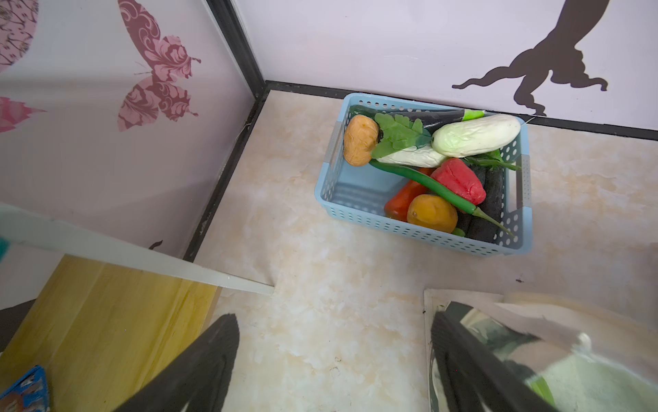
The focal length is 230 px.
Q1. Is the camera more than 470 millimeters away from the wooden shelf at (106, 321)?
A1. no

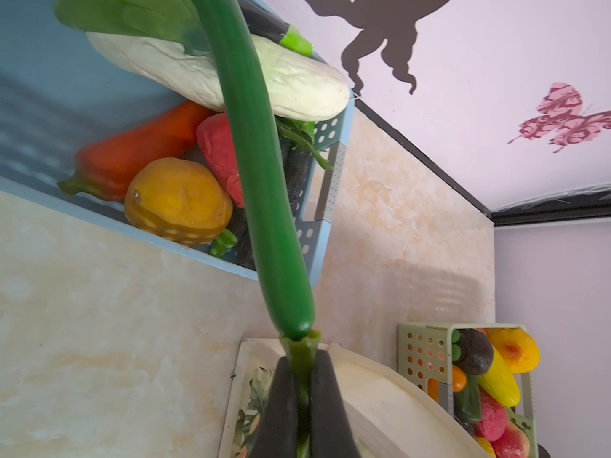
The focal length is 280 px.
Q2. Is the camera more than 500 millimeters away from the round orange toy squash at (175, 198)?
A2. no

